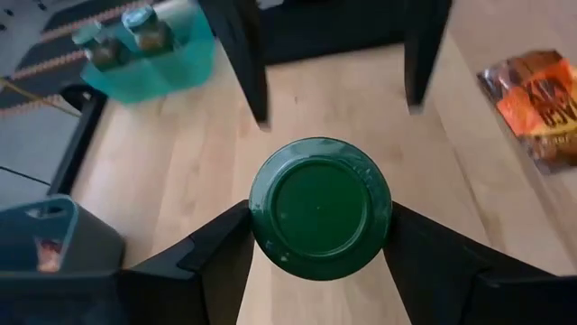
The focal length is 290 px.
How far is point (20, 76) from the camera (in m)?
2.763
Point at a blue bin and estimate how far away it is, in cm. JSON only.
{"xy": [52, 219], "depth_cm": 32.0}
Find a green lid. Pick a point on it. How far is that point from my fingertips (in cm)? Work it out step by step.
Where the fingertips would meet: at (317, 216), depth ≈ 11.0 cm
Green lid: at (321, 204), depth ≈ 8.7 cm
Forward = object depth - fingertip depth = 8.7 - 11.0 = -2.3 cm
Right of the fingertips ≈ -0.1 cm
Down from the fingertips ≈ -0.7 cm
Total distance = √(forward² + right² + down²) = √((-2.3)² + (-0.1)² + (-0.7)²) = 2.4 cm
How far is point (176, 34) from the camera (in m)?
0.456
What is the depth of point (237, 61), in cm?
12.9
